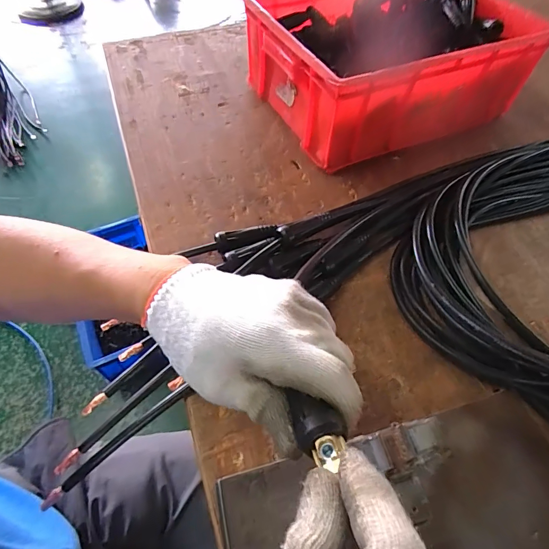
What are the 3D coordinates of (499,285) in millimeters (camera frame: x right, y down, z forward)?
(276, 12, 476)

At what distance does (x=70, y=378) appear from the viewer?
118.5 cm

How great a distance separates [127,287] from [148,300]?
2.1 cm

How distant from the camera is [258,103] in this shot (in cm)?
67.6

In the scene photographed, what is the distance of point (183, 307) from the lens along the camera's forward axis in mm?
248

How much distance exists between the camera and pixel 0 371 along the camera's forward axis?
46.72 inches

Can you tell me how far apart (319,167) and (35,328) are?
1160 millimetres

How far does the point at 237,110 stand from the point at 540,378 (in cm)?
58.2

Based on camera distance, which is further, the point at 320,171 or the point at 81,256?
the point at 320,171

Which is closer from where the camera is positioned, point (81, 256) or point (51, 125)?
point (81, 256)

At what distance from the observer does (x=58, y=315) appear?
1.071 feet

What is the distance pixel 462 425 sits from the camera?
1.194 ft

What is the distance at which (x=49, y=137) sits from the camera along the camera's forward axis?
6.094ft

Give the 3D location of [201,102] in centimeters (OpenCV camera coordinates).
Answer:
(-12.9, -30.7, 67.4)

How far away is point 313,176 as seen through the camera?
0.57m

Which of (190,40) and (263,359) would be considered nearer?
(263,359)

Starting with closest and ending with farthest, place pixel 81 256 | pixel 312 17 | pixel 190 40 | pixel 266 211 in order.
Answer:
pixel 81 256 → pixel 266 211 → pixel 312 17 → pixel 190 40

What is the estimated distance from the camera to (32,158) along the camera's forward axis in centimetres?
175.0

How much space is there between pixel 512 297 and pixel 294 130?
0.40 meters

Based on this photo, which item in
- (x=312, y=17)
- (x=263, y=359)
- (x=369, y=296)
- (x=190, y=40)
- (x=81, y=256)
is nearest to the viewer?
(x=263, y=359)

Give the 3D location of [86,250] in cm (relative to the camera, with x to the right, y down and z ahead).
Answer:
(-14.8, -1.9, 30.4)

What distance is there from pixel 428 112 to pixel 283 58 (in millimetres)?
232

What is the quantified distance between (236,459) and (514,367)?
0.921 feet
